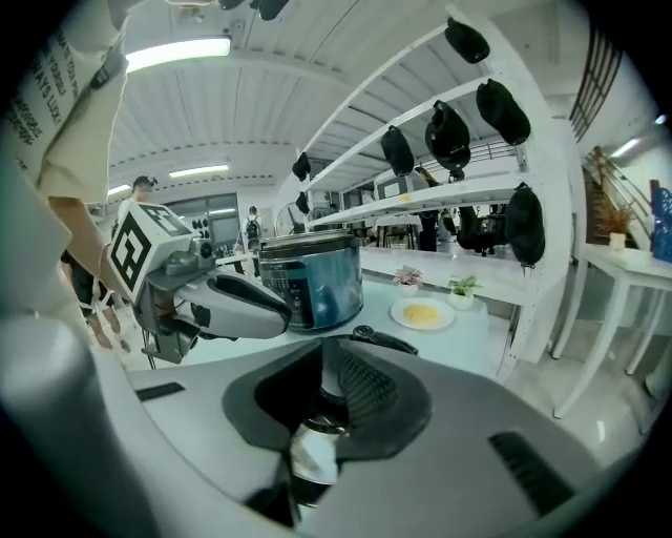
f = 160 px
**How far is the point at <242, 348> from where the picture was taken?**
0.30 metres

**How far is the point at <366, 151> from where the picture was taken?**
0.99 metres

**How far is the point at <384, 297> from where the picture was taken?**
0.48 metres

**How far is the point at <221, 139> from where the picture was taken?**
2.11 metres

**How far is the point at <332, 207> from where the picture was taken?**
2.83 metres

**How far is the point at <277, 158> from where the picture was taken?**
3.39 metres

